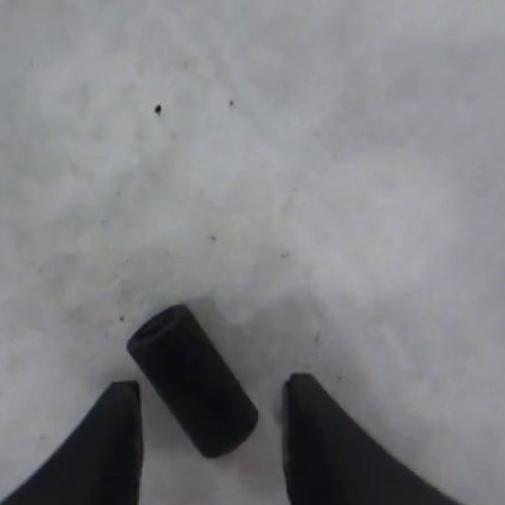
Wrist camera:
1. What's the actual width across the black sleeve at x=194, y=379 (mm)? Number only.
17
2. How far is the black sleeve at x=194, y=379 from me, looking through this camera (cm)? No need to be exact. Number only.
13
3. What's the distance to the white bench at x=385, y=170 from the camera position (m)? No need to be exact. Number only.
0.13
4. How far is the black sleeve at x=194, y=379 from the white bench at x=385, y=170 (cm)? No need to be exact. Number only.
7
